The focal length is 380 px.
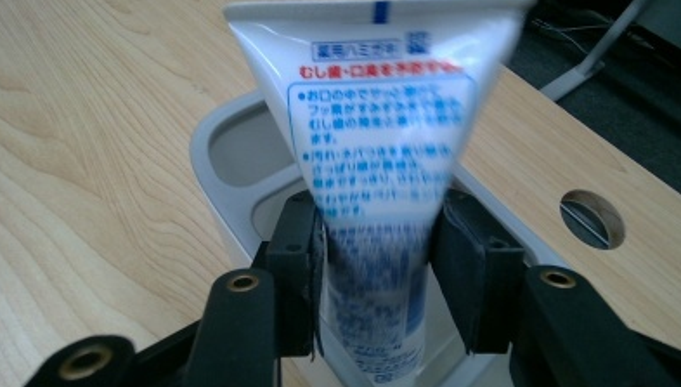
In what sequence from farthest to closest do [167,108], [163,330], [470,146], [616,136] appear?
1. [616,136]
2. [470,146]
3. [167,108]
4. [163,330]

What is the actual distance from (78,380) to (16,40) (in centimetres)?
34.9

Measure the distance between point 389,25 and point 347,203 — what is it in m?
0.038

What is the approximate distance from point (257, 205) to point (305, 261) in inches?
1.98

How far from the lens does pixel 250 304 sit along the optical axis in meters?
0.061

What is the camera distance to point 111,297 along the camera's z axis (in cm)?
20.3

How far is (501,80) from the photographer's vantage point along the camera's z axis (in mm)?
344

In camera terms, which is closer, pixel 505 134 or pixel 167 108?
pixel 167 108

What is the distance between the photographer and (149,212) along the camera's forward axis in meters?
0.231

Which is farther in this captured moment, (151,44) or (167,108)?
(151,44)

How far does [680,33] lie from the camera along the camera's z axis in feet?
3.936

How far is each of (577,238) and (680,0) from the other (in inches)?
55.69

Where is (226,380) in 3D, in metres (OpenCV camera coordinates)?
(-0.014, 0.024, 0.048)

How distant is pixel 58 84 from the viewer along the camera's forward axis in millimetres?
273

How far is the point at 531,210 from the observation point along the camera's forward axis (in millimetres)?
270

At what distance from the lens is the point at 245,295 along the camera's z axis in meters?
0.064

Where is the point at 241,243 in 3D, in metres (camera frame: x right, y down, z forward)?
(-0.028, 0.014, 0.108)
